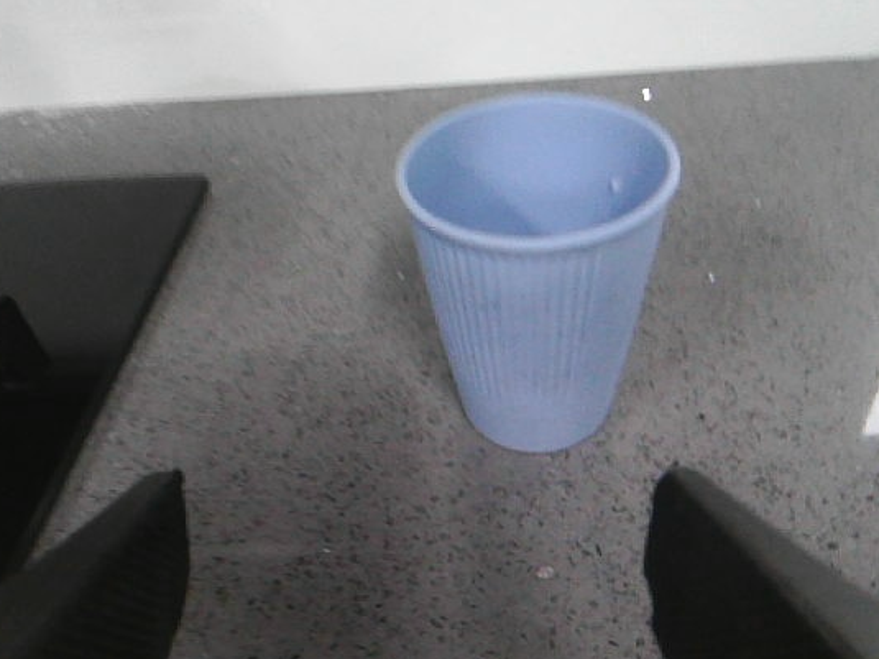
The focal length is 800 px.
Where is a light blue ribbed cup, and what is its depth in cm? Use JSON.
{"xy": [538, 278], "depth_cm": 21.2}
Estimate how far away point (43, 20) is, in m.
0.495
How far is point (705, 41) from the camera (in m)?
0.478
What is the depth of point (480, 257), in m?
0.213
